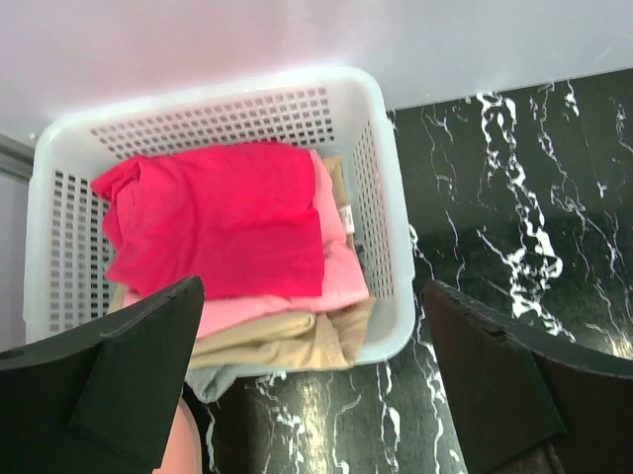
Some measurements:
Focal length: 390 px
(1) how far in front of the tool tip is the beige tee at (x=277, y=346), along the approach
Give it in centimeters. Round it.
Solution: 5
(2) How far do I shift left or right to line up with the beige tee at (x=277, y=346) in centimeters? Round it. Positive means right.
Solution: -3
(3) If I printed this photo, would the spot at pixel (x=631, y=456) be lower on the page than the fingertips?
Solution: yes
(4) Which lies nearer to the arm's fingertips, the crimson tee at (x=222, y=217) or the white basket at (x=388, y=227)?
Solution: white basket
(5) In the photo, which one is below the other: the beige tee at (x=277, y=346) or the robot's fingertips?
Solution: the beige tee at (x=277, y=346)
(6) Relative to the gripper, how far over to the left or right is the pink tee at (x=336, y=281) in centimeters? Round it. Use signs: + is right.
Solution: 2
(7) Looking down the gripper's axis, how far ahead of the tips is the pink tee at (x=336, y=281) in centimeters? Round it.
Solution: 11
